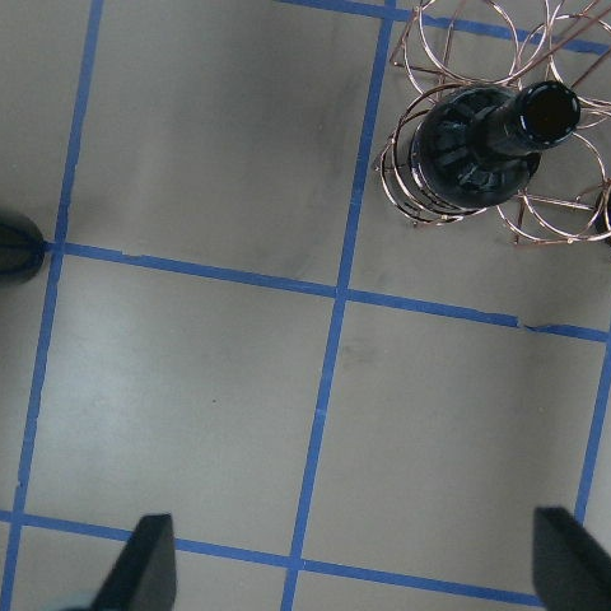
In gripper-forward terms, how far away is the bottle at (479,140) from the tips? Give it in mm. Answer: ~163 mm
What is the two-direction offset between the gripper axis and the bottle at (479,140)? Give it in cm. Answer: Right 7.9 cm and up 13.1 cm
